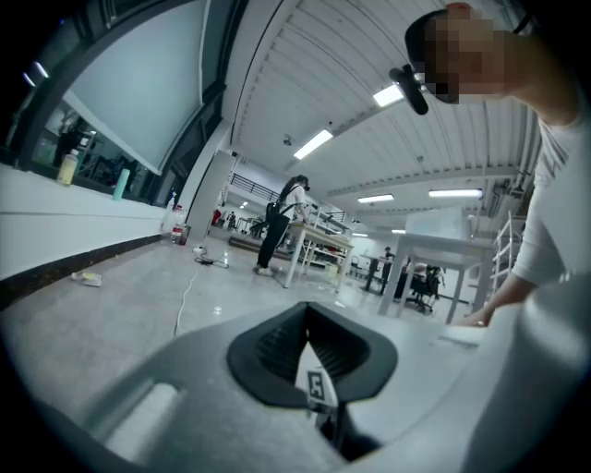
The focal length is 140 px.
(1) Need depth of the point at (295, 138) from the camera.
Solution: 2.70 metres
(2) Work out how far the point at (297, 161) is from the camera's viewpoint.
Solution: 3.45 metres
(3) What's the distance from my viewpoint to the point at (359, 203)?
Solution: 4.44 metres
